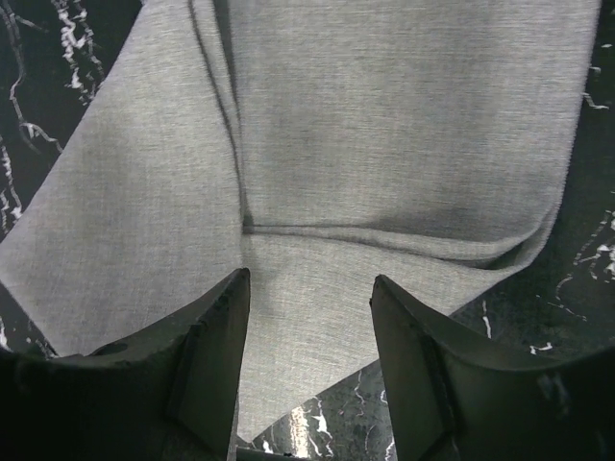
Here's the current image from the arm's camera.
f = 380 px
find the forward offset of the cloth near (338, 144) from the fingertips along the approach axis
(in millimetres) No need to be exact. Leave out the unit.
82
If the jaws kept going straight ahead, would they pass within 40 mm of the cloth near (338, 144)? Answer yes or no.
yes
